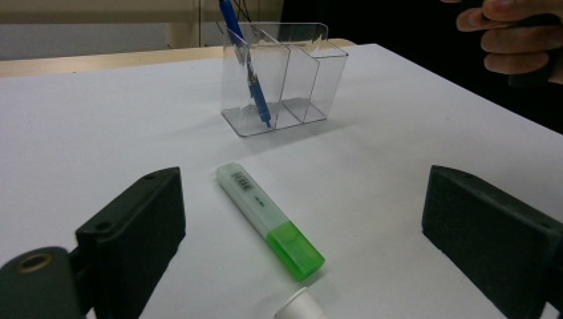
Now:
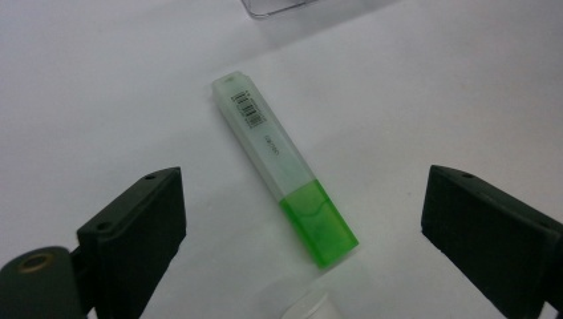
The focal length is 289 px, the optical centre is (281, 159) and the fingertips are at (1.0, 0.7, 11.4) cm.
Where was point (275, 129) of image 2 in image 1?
[261, 192]
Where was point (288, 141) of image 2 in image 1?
[270, 199]
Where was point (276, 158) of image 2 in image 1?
[262, 208]
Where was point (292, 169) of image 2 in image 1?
[274, 214]
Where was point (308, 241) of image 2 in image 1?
[289, 259]
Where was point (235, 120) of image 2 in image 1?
[233, 188]
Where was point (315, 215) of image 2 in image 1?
[292, 242]
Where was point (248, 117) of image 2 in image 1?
[243, 186]
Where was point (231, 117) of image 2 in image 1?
[230, 186]
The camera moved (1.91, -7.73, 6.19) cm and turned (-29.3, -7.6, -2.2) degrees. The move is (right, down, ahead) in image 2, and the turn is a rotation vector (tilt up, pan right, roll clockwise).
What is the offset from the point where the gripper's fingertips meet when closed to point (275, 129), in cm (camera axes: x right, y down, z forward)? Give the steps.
In image 1: (261, 192)
Lens distortion: small
Corrected for the turn = (261, 192) rotated by (29.3, 7.6, 2.2) degrees = (302, 37)
Shift in y = 37 - 129 = -92 px
Pixels from centre = 37 - 159 = -122 px
Depth = (focal length * move down - pixels from centre * move ahead) / shift = (289 * (-7.73) - (-122) * 6.19) / (-92) = (-2233.97 - (-755.18)) / (-92) = -1478.79 / (-92) = 16.1 cm
Right of the camera = (x - centre x) * depth / focal length = (275 - 281) * 16.1 / 289 = -0.3 cm
Down from the camera = (y - centre y) * depth / focal length = (129 - 159) * 16.1 / 289 = -1.7 cm
Offset = (right, down, depth) - fingertips = (-0.3, -1.7, 16.1) - (1.0, 0.7, 11.4) = (-1.3, -2.4, 4.7) cm
Would the fingertips close on that exact spot? no
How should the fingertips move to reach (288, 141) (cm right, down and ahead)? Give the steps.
In image 1: (270, 199)
Lens distortion: small
Corrected for the turn = (270, 199) rotated by (29.3, 7.6, 2.2) degrees = (311, 46)
Shift in y = 46 - 141 = -95 px
Pixels from centre = 46 - 159 = -113 px
Depth = (focal length * move down - pixels from centre * move ahead) / shift = (289 * (-7.73) - (-113) * 6.19) / (-95) = (-2233.97 - (-699.47)) / (-95) = -1534.5 / (-95) = 16.2 cm
Right of the camera = (x - centre x) * depth / focal length = (288 - 281) * 16.2 / 289 = 0.4 cm
Down from the camera = (y - centre y) * depth / focal length = (141 - 159) * 16.2 / 289 = -1.0 cm
Offset = (right, down, depth) - fingertips = (0.4, -1.0, 16.2) - (1.0, 0.7, 11.4) = (-0.6, -1.7, 4.8) cm
Would the fingertips close on that exact spot? no
